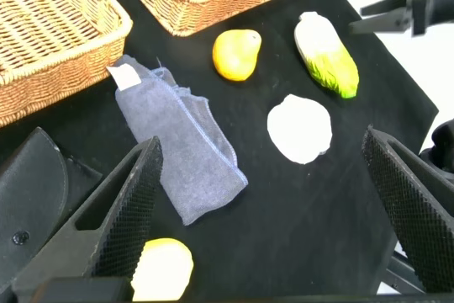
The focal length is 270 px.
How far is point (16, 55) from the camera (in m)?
0.283
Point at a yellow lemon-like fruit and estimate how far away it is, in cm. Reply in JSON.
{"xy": [237, 45], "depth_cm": 38.3}
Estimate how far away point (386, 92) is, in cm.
61.8
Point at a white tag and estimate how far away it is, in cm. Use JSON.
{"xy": [124, 75], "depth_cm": 30.7}
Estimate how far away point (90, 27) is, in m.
0.332
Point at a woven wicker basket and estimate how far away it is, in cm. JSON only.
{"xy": [54, 39], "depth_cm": 30.9}
